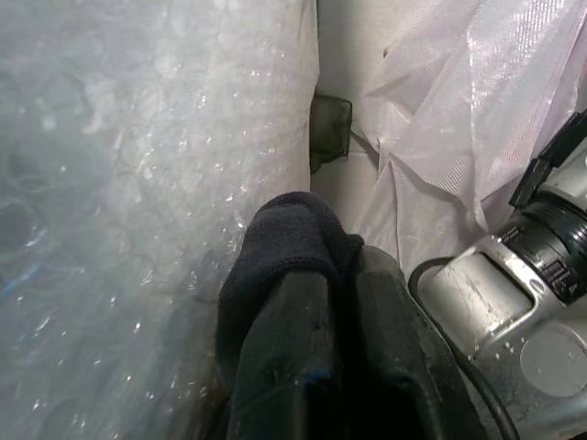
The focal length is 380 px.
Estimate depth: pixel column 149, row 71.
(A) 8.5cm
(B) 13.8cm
(A)
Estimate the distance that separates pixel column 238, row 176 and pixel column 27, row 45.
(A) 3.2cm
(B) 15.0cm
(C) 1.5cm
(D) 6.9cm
(D)
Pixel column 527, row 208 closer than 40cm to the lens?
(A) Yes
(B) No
(A)
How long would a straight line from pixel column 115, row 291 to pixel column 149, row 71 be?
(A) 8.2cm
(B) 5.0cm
(B)
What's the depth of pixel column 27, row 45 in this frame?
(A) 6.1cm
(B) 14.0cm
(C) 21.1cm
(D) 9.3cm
(A)
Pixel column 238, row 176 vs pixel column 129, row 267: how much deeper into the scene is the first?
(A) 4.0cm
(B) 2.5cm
(A)
